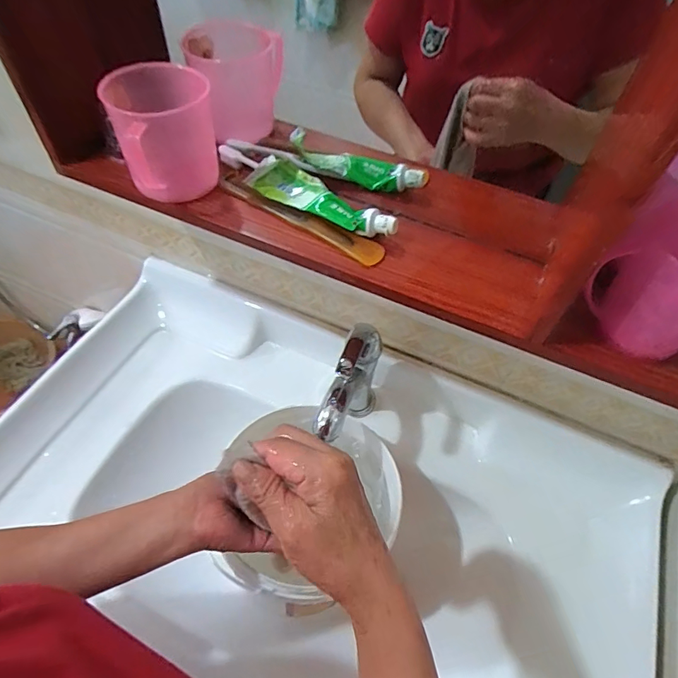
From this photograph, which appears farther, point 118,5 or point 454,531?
point 454,531

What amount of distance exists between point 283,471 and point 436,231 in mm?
290

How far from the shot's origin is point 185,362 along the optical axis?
73.1cm

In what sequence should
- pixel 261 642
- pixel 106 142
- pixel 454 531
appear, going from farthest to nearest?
pixel 454 531
pixel 261 642
pixel 106 142

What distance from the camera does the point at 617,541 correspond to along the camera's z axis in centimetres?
57.0

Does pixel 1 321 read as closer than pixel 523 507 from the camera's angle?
No

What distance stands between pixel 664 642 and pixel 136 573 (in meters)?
0.560

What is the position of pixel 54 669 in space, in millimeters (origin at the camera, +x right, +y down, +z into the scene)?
(-140, 163, 225)

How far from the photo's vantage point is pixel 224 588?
61.6 centimetres

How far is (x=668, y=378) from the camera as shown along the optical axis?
0.366 m

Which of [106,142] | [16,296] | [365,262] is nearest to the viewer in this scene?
[365,262]

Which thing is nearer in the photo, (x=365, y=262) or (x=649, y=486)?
(x=365, y=262)

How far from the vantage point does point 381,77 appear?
0.828 metres

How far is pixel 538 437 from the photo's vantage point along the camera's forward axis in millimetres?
621

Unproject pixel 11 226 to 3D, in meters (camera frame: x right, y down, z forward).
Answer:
(-0.656, -0.225, 0.913)

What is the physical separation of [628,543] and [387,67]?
0.821 metres

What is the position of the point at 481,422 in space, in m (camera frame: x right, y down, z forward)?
(0.202, 0.118, 0.646)

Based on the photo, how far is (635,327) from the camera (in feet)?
1.177

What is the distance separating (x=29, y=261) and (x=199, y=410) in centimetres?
64.1

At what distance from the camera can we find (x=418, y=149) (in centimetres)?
80.9

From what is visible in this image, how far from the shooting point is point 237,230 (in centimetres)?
43.6

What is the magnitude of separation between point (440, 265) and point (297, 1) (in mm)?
1433

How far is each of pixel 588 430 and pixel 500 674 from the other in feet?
1.002
